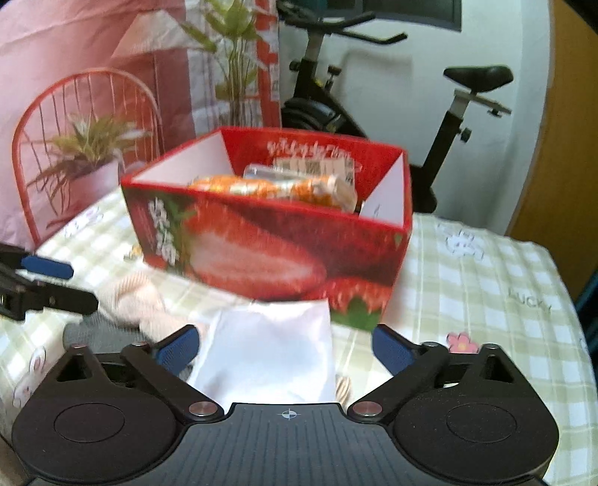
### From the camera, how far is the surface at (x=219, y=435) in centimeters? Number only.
4.8

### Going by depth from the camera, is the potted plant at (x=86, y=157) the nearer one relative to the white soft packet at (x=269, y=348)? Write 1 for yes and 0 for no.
0

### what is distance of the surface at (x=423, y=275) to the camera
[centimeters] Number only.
33.8

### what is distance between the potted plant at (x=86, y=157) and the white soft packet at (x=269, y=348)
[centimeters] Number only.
62.4

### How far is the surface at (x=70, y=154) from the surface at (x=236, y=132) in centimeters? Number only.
41.8

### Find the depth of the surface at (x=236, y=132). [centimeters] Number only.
42.7

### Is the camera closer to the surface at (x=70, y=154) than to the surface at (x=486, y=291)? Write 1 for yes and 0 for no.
0

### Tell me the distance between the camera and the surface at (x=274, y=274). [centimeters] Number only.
26.8

